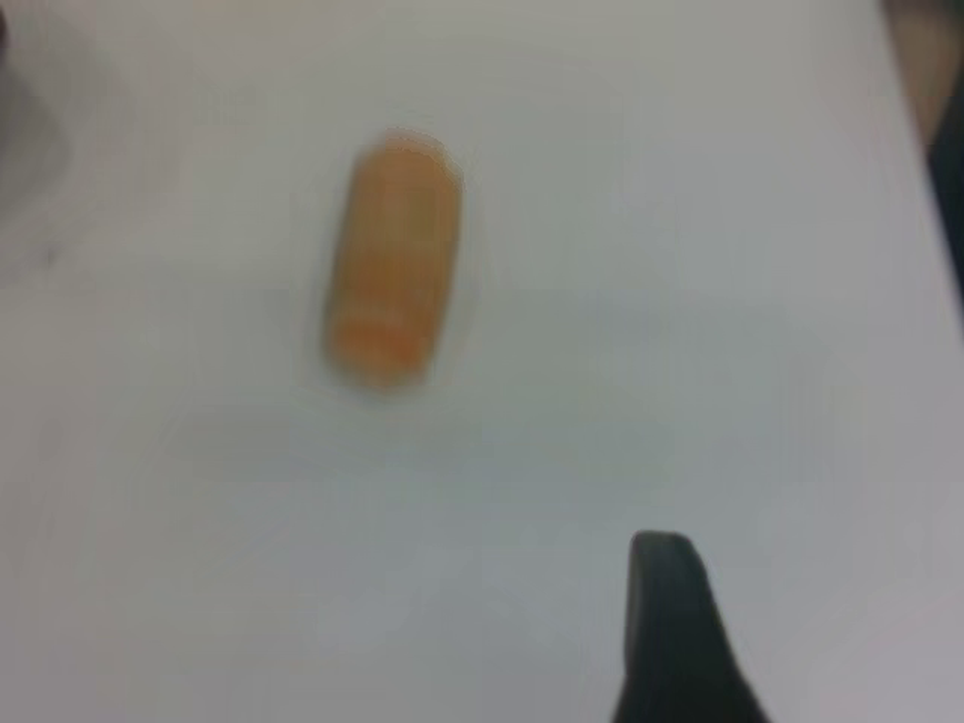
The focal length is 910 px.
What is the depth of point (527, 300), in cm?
51.7
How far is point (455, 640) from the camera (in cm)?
42.6
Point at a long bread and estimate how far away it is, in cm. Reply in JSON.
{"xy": [390, 256], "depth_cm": 47.0}
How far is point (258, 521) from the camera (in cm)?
44.7
